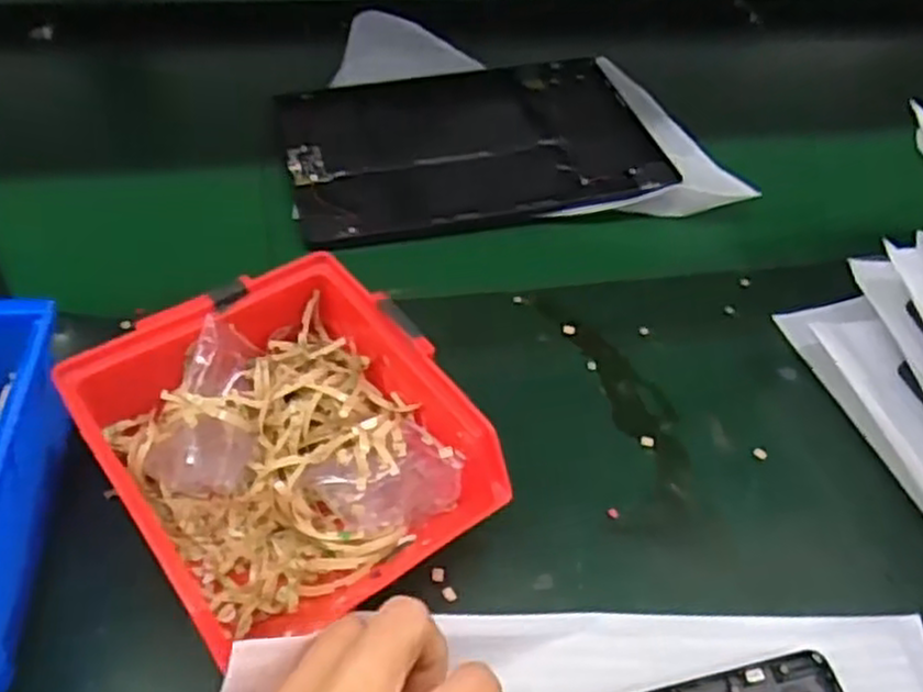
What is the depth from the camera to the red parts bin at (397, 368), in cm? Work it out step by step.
Edge pixels: (201, 295), (378, 593)
Actual size across the view ~ 13.7 cm
Size in pixels = sqrt((378 - 201)**2 + (593 - 295)**2) = 347 px
Focal length ~ 800 px
Distance = focal length * actual size / size in pixels = 800 * 13.7 / 347 = 31.6 cm
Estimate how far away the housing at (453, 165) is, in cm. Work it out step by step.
Edge pixels: (288, 173), (648, 131)
Actual size across the view ~ 23.5 cm
Size in pixels = sqrt((648 - 288)**2 + (173 - 131)**2) = 362 px
Distance = focal length * actual size / size in pixels = 800 * 23.5 / 362 = 51.9 cm
